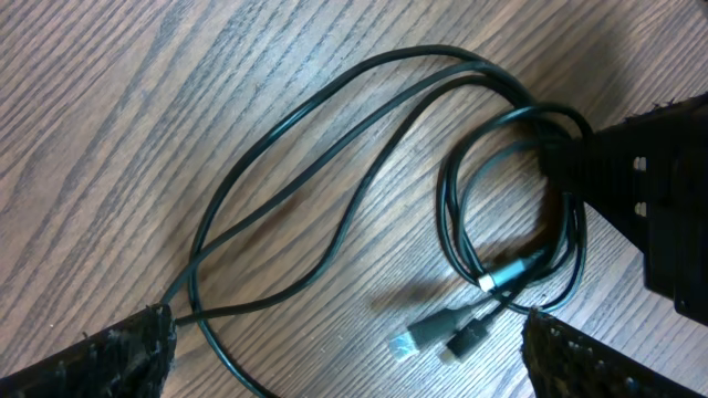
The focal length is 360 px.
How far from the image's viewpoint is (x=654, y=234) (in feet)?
0.45

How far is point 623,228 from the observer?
0.16m

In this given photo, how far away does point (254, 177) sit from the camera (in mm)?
194

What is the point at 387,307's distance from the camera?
212mm

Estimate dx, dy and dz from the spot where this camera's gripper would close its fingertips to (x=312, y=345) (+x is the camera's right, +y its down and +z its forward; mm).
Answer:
(-24, 52, 115)

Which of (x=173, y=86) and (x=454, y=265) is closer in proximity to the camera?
(x=173, y=86)

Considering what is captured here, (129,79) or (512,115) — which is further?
(512,115)

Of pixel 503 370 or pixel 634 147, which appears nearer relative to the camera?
pixel 634 147

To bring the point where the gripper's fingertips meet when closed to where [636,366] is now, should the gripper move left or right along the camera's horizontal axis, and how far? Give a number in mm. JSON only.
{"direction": "right", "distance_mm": 51}

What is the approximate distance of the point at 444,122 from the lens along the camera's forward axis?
201mm

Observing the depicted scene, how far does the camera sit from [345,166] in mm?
198

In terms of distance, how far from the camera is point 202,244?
0.640ft

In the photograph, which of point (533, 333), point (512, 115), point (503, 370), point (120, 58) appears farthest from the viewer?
point (503, 370)

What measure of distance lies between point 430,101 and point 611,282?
165 millimetres

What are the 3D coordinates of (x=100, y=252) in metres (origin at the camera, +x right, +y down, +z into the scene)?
(-0.136, 0.028, 0.190)

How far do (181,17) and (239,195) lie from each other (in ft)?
0.31

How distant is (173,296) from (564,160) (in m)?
0.23

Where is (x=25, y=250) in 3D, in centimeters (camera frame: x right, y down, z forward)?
(-17.2, 2.6, 18.6)

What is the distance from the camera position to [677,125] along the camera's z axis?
12.2 centimetres

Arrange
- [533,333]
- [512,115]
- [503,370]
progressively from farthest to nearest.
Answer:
1. [503,370]
2. [512,115]
3. [533,333]

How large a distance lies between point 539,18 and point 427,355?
0.678ft

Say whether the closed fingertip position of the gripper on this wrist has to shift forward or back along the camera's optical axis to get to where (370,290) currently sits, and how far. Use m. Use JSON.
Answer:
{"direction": "forward", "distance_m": 0.114}

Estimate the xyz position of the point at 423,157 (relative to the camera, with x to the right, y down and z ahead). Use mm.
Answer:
(38, -24, 203)

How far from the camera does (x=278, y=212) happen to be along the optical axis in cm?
19.8

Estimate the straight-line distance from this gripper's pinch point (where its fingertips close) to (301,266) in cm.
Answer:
11.2

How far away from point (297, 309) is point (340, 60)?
14.0 cm

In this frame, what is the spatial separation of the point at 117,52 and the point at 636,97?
0.29 m
